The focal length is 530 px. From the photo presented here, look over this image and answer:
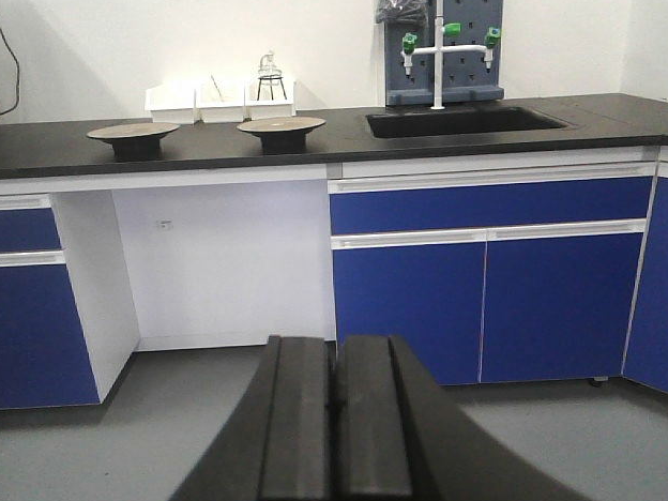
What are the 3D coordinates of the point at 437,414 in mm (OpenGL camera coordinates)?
(16, -26, -85)

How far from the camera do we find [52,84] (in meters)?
1.88

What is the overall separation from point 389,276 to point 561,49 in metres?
1.14

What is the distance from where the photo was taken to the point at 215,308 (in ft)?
5.92

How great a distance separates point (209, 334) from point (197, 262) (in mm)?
269

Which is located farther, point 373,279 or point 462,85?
point 462,85

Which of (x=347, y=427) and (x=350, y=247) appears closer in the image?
(x=347, y=427)

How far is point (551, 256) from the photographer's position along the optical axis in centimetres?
135.0

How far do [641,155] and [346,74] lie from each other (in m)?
1.00

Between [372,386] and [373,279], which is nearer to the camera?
[372,386]

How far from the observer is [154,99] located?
5.689 feet

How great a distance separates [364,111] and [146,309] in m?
0.99

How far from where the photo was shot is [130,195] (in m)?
1.65

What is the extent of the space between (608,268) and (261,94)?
1169mm

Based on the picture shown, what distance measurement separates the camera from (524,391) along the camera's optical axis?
5.075 ft

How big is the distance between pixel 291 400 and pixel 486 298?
1366mm

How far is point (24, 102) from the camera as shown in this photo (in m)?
1.90

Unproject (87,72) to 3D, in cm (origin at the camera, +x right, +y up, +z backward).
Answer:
(-86.3, 62.5, -186.1)

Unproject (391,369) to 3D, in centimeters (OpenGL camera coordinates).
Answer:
(1.1, -2.3, -10.1)

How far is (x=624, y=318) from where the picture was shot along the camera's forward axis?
1418 mm

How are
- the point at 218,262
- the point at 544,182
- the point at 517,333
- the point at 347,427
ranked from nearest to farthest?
the point at 347,427 < the point at 544,182 < the point at 517,333 < the point at 218,262

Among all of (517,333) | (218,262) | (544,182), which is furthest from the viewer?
(218,262)

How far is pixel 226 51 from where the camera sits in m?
1.84
